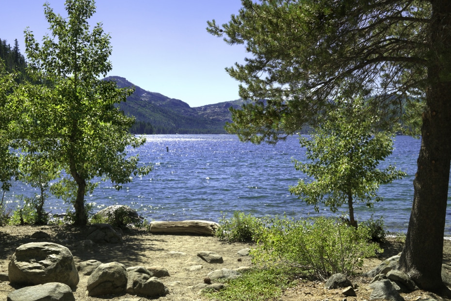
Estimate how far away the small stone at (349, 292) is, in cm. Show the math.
Endpoints: (341, 293), (355, 293)
Real size: about 23.7 cm
Apparent size = 355 - 341 = 14 px
Focal length: about 360 px
Depth = focal length * real size / apparent size = 360 * 23.7 / 14 = 609.4 cm
